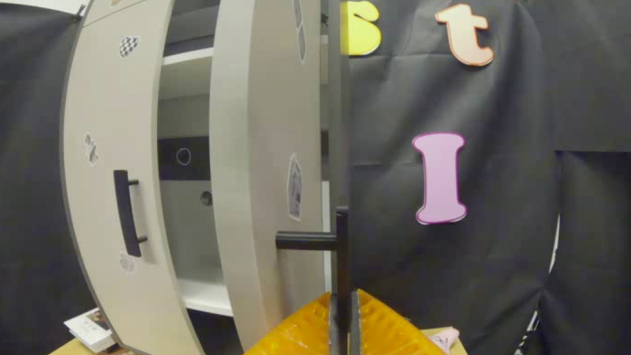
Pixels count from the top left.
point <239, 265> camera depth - 112 millimetres
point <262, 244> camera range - 119 millimetres
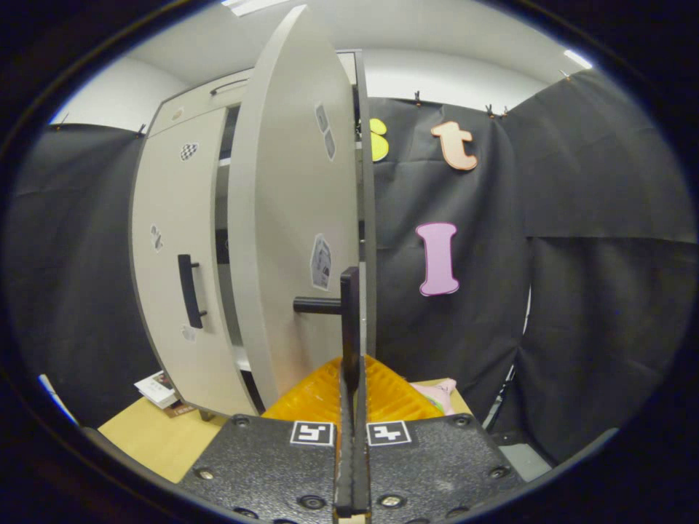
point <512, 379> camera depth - 894 millimetres
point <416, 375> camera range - 936 millimetres
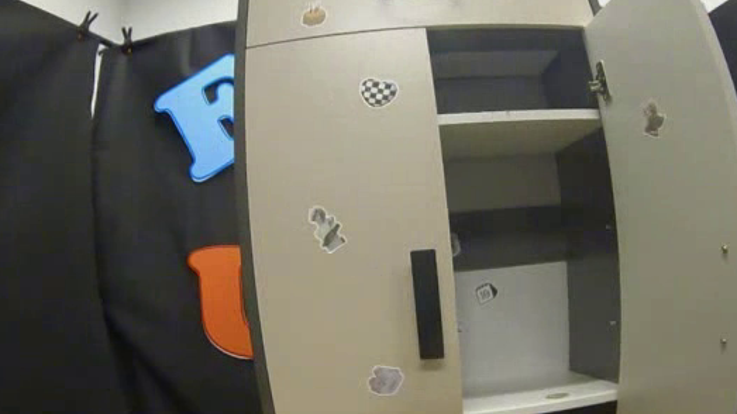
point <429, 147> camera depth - 546 millimetres
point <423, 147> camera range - 546 millimetres
